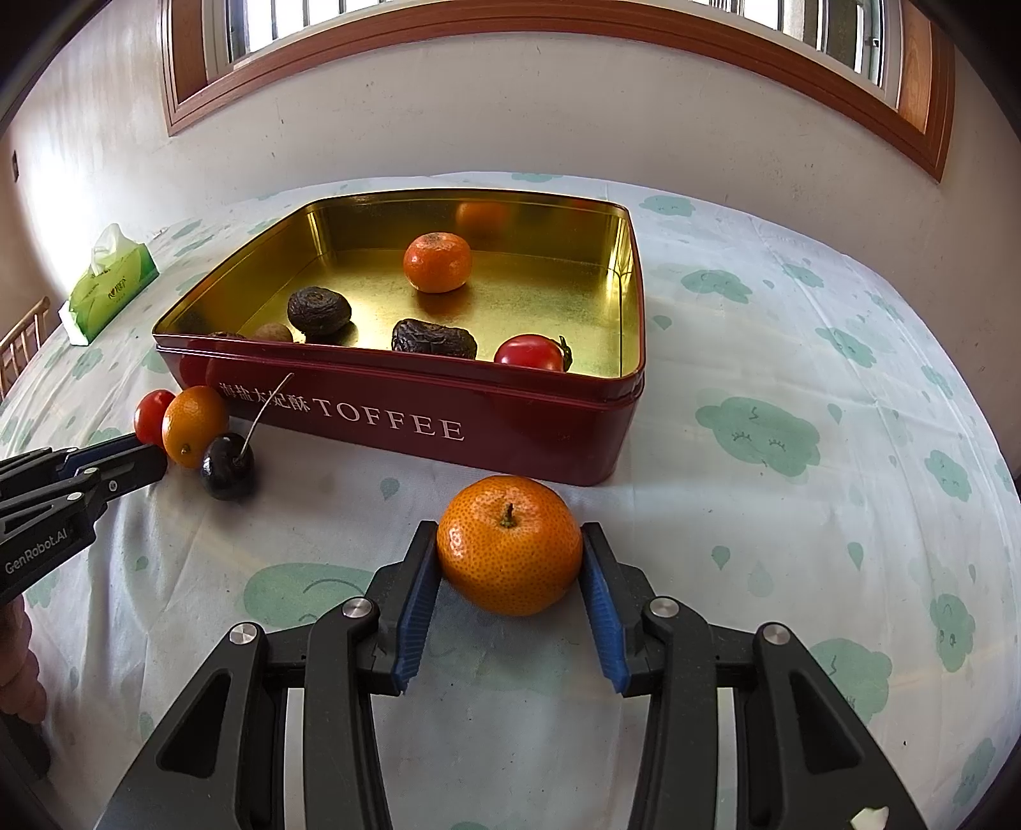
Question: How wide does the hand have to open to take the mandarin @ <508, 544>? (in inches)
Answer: 1.6

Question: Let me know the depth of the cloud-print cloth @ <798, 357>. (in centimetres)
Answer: 19.9

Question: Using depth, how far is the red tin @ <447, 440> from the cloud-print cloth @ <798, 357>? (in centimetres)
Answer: 22.2

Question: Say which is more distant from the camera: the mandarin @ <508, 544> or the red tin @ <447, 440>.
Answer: red tin

